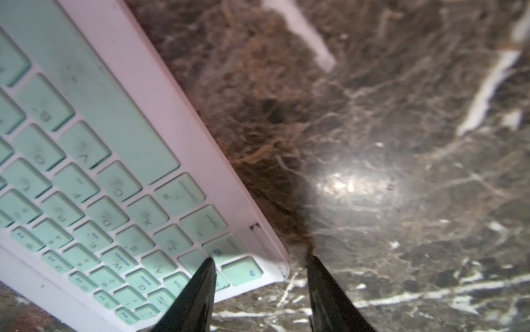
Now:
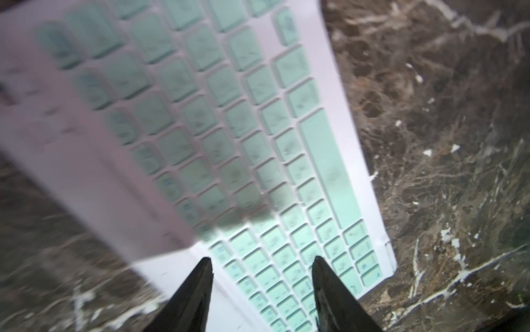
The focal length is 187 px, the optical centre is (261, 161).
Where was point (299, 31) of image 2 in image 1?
out of view
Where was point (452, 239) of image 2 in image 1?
out of view
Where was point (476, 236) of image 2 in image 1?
out of view
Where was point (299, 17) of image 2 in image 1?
out of view
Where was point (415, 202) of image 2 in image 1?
out of view
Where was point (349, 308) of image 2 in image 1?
on the gripper
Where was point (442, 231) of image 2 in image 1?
out of view
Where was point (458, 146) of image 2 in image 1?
out of view
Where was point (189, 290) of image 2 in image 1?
on the gripper
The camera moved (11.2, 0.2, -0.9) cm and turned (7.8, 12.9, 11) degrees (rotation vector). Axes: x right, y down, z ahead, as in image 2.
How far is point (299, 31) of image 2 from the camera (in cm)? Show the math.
In image 1: out of view, so can't triangulate
Estimated depth ≈ 9.9 cm
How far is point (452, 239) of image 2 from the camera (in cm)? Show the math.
In image 1: out of view, so can't triangulate
Estimated depth ≈ 18.1 cm
